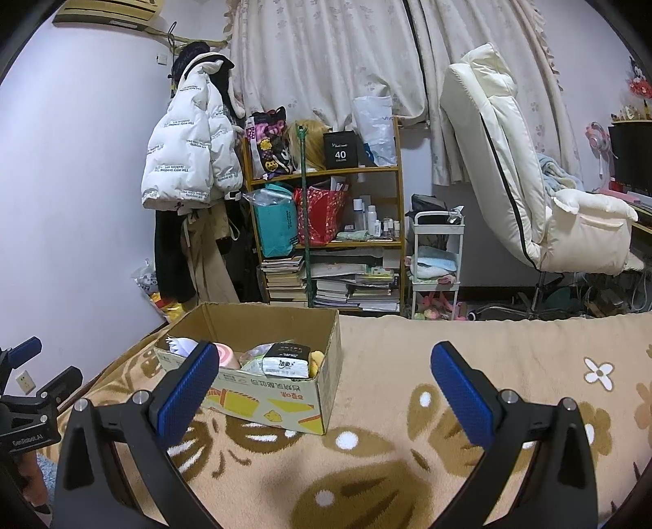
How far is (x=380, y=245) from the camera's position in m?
1.085

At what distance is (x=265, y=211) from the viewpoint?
3.447ft

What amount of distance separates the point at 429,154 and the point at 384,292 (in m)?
0.755

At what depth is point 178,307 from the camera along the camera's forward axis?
1114 mm

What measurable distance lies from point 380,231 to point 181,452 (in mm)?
1103

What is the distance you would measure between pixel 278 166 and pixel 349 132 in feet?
1.179

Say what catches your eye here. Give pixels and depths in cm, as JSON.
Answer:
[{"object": "box", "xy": [269, 390], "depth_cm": 25.2}, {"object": "tissue pack", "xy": [285, 362], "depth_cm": 23.5}, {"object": "pink roll", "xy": [225, 355], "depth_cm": 35.0}]

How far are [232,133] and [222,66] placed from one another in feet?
1.512

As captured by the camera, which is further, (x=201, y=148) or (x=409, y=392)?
(x=201, y=148)

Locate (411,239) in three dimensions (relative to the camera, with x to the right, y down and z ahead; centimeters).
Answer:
(38.4, -13.9, 106.8)

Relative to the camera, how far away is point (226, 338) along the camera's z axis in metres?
0.427

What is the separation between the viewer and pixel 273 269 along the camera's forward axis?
3.915ft

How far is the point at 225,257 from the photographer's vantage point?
1.221m

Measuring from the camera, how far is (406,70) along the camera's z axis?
34.60 inches

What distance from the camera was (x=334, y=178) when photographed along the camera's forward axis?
1030 mm

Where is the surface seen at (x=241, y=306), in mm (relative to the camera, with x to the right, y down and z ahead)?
(-136, 59, 394)

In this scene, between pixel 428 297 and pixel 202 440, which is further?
pixel 428 297
